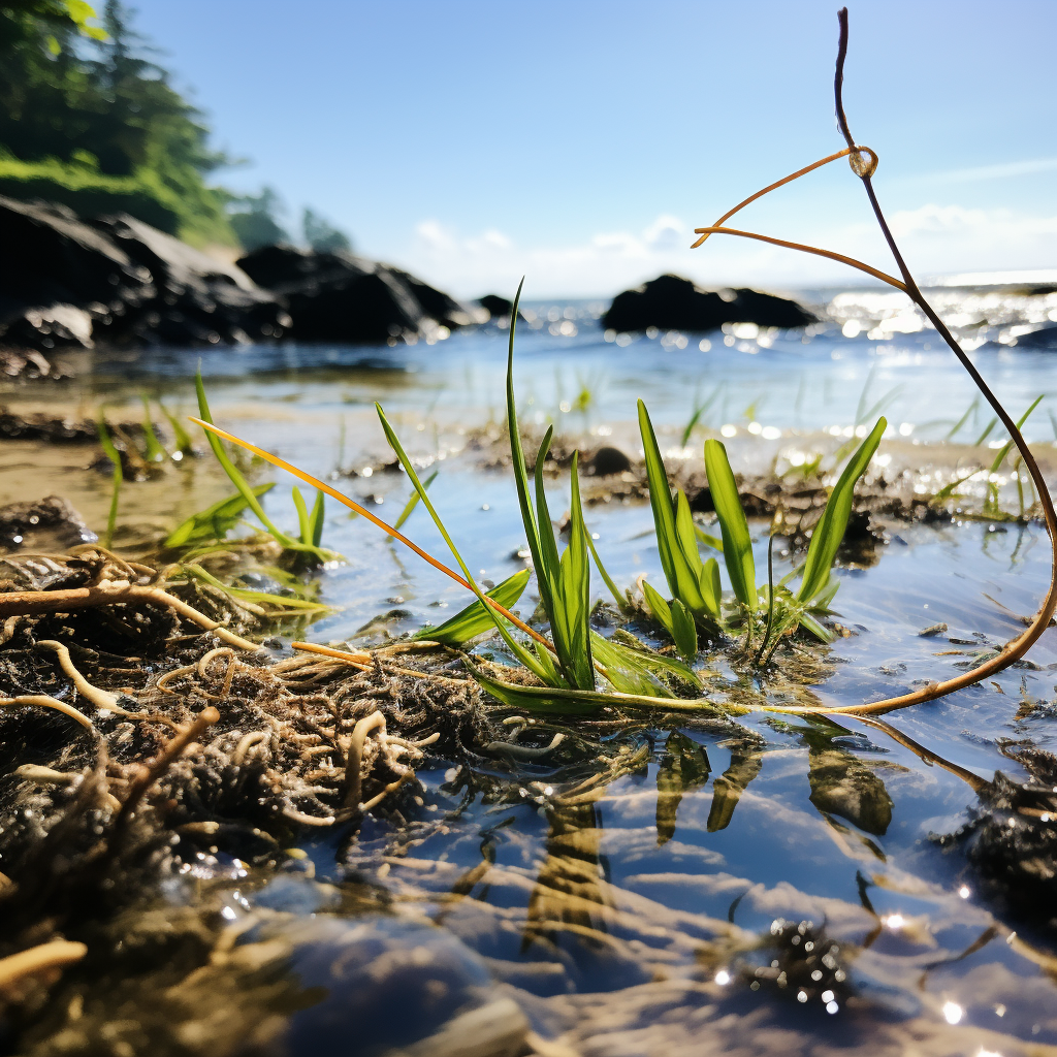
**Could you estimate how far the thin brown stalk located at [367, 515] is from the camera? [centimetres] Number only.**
31.5

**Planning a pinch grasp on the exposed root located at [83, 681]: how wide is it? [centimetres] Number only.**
0.5

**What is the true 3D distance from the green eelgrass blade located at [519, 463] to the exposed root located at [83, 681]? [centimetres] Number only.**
16.7

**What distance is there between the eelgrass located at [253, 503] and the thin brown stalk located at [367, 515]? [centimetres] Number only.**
13.5

